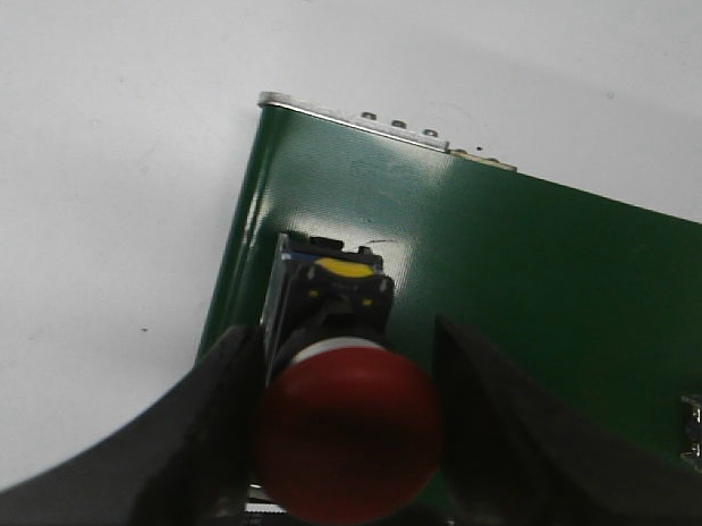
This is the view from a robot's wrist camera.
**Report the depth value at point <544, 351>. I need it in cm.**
25

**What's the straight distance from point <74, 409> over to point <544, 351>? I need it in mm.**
229

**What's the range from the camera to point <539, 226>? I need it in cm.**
24

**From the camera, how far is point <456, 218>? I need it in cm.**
24

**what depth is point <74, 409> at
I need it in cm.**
28

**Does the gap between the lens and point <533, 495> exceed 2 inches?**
yep

